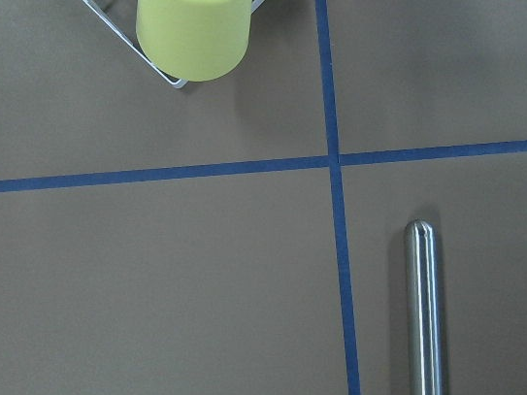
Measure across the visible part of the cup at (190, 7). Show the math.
True size ≈ 6.4 cm
Edges: (138, 4), (250, 11)
Apparent size = sqrt((250 - 138)^2 + (11 - 4)^2) = 112 px
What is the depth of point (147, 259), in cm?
37.9
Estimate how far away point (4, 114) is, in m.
0.384
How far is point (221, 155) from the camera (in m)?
0.384
